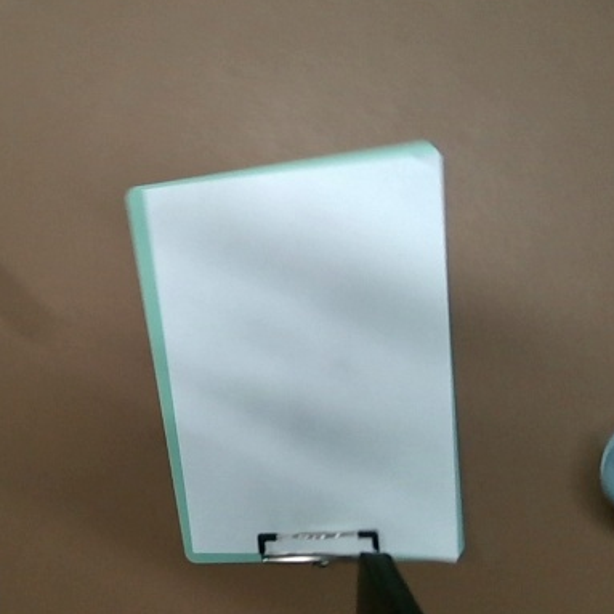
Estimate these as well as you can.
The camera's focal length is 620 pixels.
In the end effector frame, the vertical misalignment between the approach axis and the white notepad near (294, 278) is 7 cm up.
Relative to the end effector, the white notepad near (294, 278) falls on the right.
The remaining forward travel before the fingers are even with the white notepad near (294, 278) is 30 cm.
